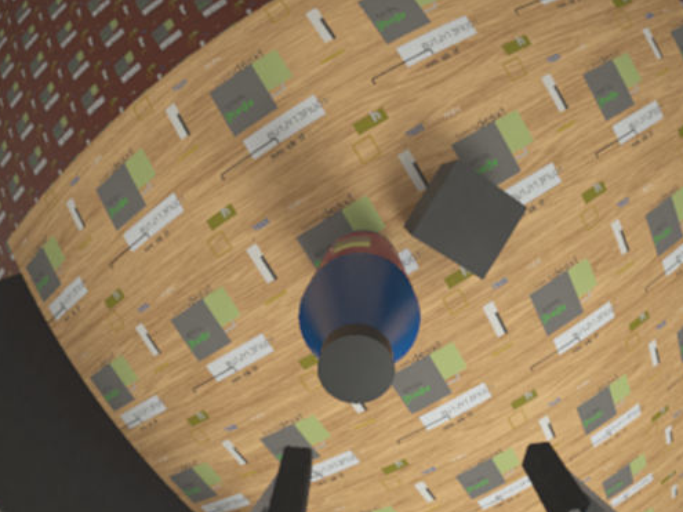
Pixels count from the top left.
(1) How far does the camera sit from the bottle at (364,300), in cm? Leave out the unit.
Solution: 17.2
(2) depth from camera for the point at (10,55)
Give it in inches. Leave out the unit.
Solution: 45.3
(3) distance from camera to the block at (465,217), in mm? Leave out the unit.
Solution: 260
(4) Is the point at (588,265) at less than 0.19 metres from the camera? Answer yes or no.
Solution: No
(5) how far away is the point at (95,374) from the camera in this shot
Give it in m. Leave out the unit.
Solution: 0.379
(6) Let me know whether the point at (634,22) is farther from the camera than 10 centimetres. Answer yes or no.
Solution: Yes
